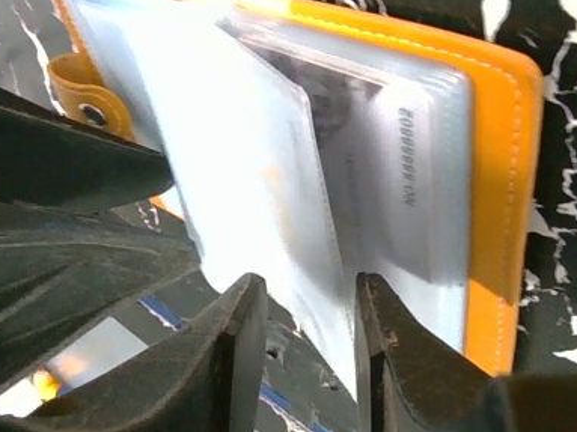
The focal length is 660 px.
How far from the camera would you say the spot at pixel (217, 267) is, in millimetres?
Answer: Approximately 219mm.
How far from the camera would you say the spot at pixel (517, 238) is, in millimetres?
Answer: Approximately 130mm.
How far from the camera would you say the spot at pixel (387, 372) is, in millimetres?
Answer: Approximately 87mm.
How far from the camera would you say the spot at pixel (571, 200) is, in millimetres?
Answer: Approximately 124mm.
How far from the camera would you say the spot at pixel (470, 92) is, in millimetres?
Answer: Approximately 116mm.
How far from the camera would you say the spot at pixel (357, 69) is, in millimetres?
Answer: Approximately 128mm.
